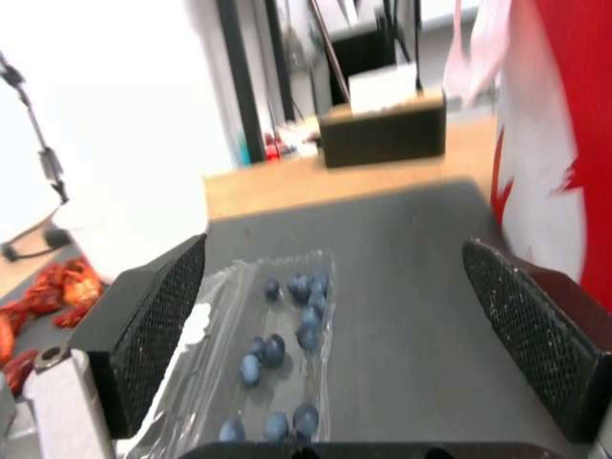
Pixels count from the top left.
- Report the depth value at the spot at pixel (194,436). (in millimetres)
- about 251 mm
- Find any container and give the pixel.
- (268,345)
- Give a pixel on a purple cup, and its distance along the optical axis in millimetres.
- not in view
